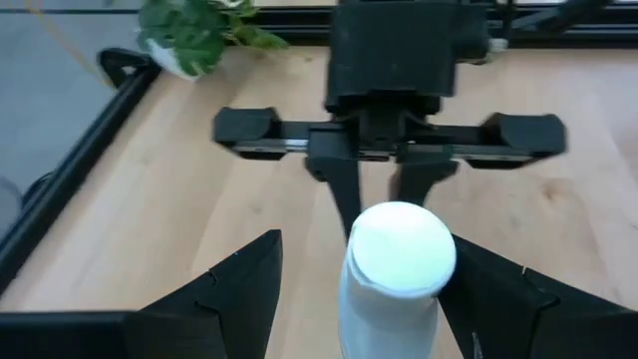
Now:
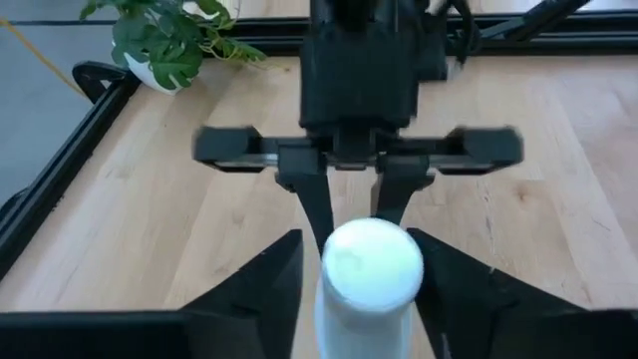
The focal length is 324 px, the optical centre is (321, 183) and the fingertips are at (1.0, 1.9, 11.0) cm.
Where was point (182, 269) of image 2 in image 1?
[199, 259]
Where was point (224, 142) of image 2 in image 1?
[245, 122]
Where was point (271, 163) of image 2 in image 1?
[293, 148]
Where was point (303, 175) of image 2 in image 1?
[333, 159]
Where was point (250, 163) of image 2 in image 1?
[271, 148]
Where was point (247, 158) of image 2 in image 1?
[267, 142]
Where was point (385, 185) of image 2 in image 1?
[405, 175]
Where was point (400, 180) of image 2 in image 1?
[422, 169]
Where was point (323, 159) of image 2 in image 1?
[353, 142]
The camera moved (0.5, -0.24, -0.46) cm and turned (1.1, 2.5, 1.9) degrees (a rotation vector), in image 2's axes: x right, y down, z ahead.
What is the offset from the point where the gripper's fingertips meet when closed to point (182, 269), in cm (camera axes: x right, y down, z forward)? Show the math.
Match in image 1: (199, 259)
Lens distortion: small
Without the rotation = (199, 259) rotated by (-1.1, -2.5, -1.9) degrees = (185, 271)
Disparity in x = 185 − 182 = 3 px, too small to triangulate
Depth by eye ≈ 27.8 cm
Right of the camera = (x − centre x) × depth / focal length = (182 − 321) × 27.8 / 324 = -11.9 cm
Down from the camera = (y − centre y) × depth / focal length = (269 − 183) × 27.8 / 324 = 7.4 cm
Offset = (right, down, depth) − fingertips = (-11.9, 7.4, 27.8) − (1.0, 1.9, 11.0) = (-12.9, 5.5, 16.8) cm
Would the fingertips close on that exact spot? no
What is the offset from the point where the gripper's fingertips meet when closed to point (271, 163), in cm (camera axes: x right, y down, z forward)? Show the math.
Match in image 1: (293, 148)
Lens distortion: small
Without the rotation = (293, 148) rotated by (-1.1, -2.5, -1.9) degrees = (278, 155)
Disparity in y = 155 − 163 = -8 px, too small to triangulate
Depth by eye ≈ 19.8 cm
Right of the camera = (x − centre x) × depth / focal length = (271 − 321) × 19.8 / 324 = -3.1 cm
Down from the camera = (y − centre y) × depth / focal length = (163 − 183) × 19.8 / 324 = -1.2 cm
Offset = (right, down, depth) − fingertips = (-3.1, -1.2, 19.8) − (1.0, 1.9, 11.0) = (-4.1, -3.1, 8.8) cm
Would the fingertips close on that exact spot? no
